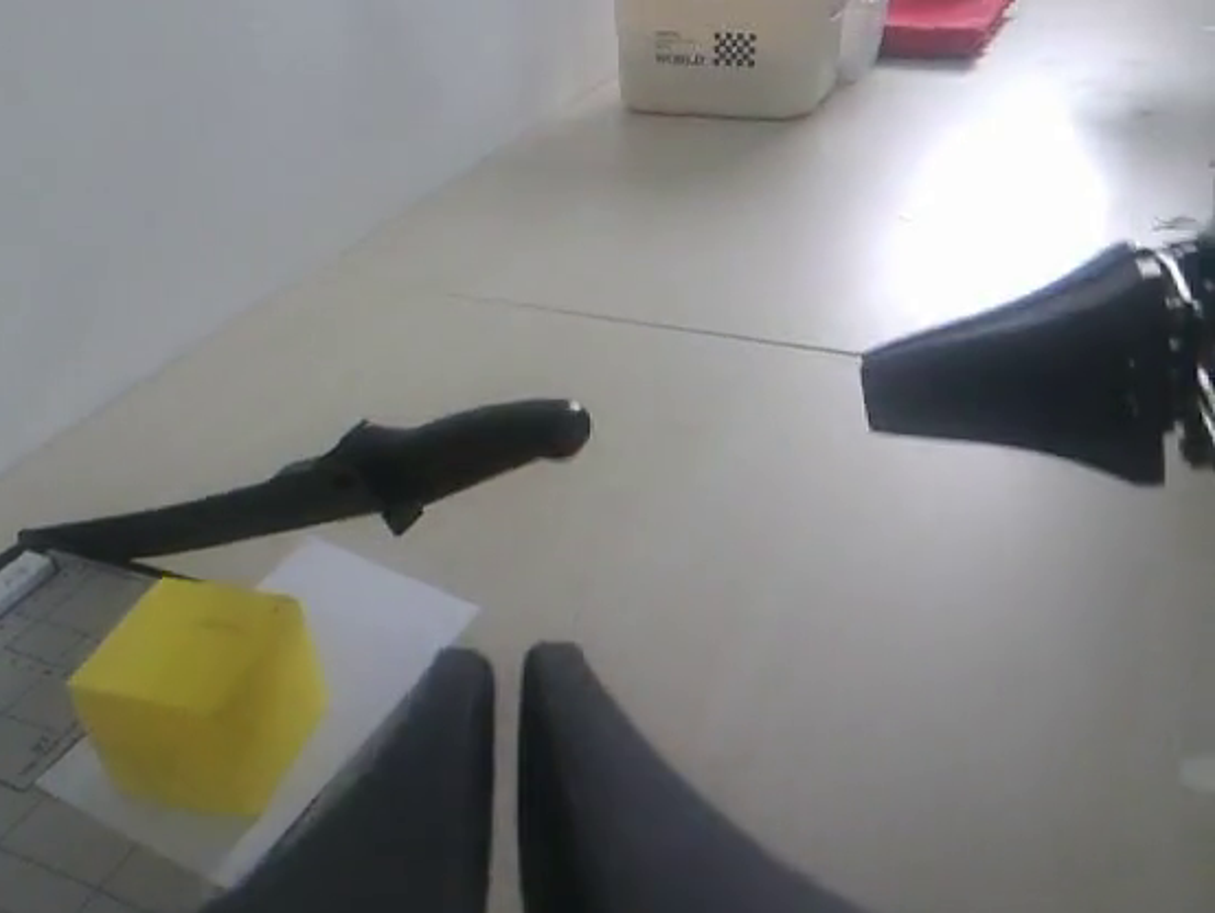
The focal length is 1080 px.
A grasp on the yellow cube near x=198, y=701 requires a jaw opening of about 3.6 in.
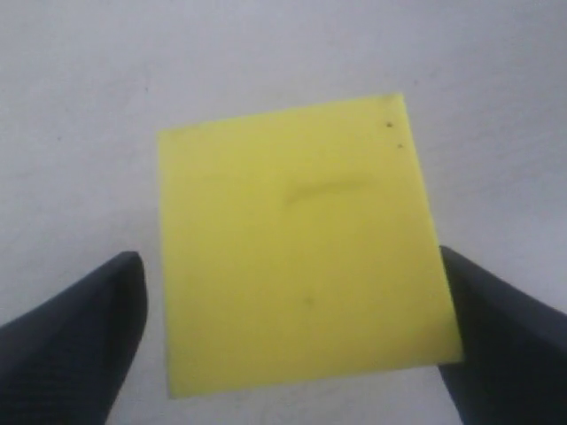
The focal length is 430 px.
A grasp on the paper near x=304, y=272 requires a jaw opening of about 2.4 in.
